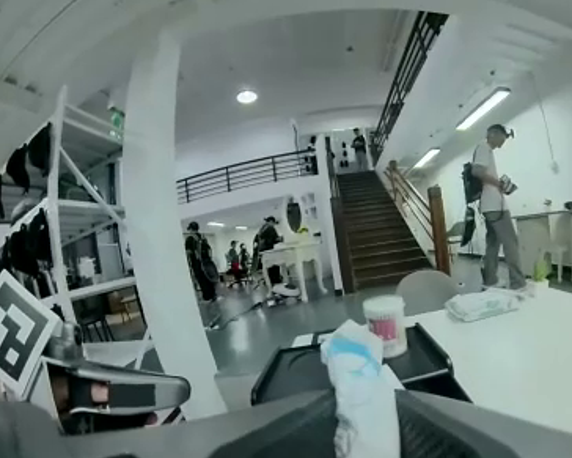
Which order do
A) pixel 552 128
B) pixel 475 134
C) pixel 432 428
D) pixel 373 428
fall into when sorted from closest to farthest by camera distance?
1. pixel 432 428
2. pixel 373 428
3. pixel 552 128
4. pixel 475 134

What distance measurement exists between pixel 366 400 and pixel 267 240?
4163 mm

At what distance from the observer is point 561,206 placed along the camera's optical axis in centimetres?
145.6

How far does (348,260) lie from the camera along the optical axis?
3.106 metres

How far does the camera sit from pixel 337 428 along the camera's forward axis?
0.082 metres

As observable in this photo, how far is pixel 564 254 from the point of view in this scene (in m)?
1.321

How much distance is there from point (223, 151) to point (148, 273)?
19.543 ft

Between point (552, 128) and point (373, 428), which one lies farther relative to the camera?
point (552, 128)

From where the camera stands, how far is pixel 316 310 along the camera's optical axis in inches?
101.82

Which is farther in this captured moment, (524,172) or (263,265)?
(263,265)

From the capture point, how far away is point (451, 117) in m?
3.253

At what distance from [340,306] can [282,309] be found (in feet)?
2.799

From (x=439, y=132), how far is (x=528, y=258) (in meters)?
2.988

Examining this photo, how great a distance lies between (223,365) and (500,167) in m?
4.183

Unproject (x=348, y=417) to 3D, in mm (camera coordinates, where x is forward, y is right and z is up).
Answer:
(80, 21, -81)

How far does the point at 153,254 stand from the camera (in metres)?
1.425

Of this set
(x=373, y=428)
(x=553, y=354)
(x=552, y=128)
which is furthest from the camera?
(x=552, y=128)

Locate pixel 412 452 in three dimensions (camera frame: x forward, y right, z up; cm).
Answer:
(5.8, 4.3, -8.8)

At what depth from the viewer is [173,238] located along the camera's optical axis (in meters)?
1.518

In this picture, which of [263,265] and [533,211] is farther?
[263,265]

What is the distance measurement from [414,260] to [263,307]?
2.379 m

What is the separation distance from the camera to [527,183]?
6.721 feet

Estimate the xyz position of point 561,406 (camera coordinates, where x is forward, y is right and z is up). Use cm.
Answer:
(9.8, 30.4, -20.1)
